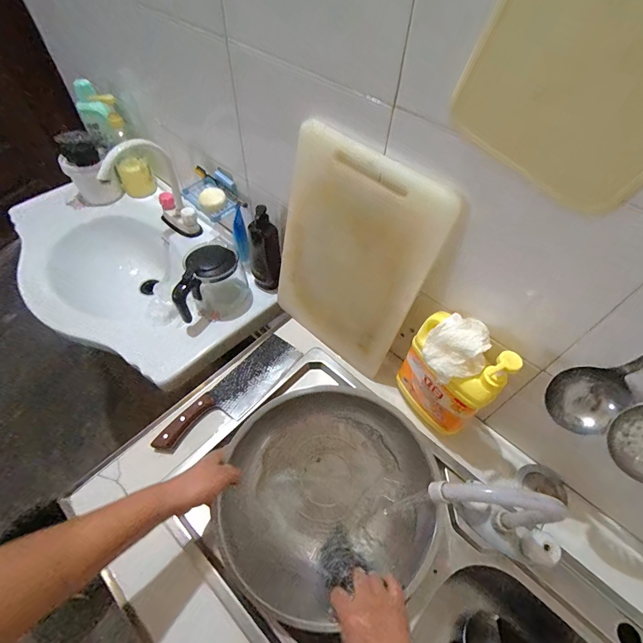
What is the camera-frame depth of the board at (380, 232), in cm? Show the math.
Edges: (390, 158), (303, 327)
True size across the line of sight ≈ 33.4 cm
Size in the image = √((390 - 303)² + (327 - 158)²) = 190 px
Focal length ≈ 350 px
Depth = focal length · true size / size in the image = 350 · 33.4 / 190 = 61.5 cm
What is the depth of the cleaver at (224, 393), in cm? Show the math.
Edges: (166, 452), (291, 345)
True size across the line of sight ≈ 31.9 cm
Size in the image = √((291 - 166)² + (452 - 345)²) = 165 px
Depth = focal length · true size / size in the image = 350 · 31.9 / 165 = 67.7 cm
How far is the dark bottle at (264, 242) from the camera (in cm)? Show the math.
Edges: (261, 204), (268, 292)
True size across the line of sight ≈ 19.7 cm
Size in the image = √((268 - 261)² + (292 - 204)²) = 88 px
Depth = focal length · true size / size in the image = 350 · 19.7 / 88 = 78.4 cm
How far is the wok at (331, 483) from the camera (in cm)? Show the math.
Edges: (325, 385), (325, 633)
True size across the line of sight ≈ 39.3 cm
Size in the image = 633 - 385 = 248 px
Depth = focal length · true size / size in the image = 350 · 39.3 / 248 = 55.5 cm
